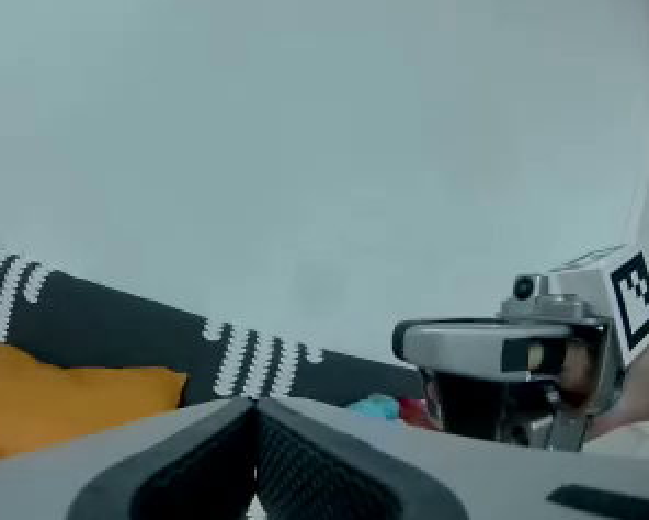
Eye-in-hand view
From this vantage point, how far off is point (73, 5)?
[1] 54.4 cm
[2] 29.7 cm
-> [1] 54.4 cm
Work out whether point (487, 288) or point (275, 31) is the more distant one.
[1] point (487, 288)
[2] point (275, 31)
-> [1] point (487, 288)
Could you estimate how far point (336, 389) is from the camera?
[1] 82.6 cm
[2] 177.3 cm
-> [1] 82.6 cm
What's the length of the vector from point (73, 5) to point (336, 389)?
[1] 120.8 cm
[2] 301.0 cm
[3] 475.2 cm
[4] 190.7 cm
-> [1] 120.8 cm
